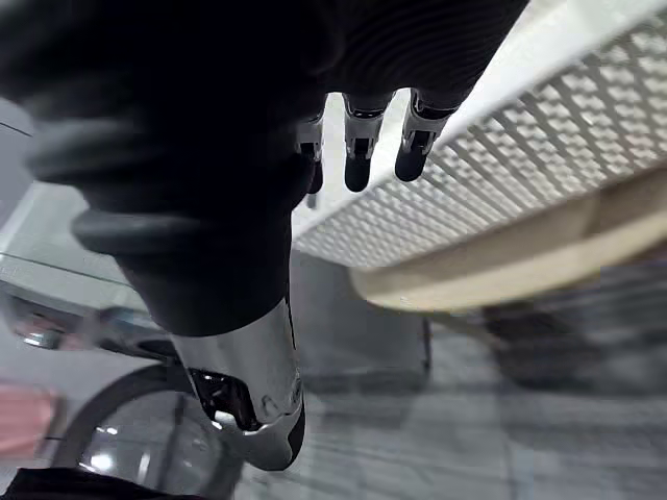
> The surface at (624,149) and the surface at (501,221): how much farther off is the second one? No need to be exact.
9 centimetres.
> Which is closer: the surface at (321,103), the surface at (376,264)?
The surface at (321,103).
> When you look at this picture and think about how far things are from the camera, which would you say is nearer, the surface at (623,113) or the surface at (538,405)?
The surface at (623,113).
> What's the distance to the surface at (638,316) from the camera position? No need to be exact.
51 centimetres.
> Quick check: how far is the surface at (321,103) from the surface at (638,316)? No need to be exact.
70 centimetres.
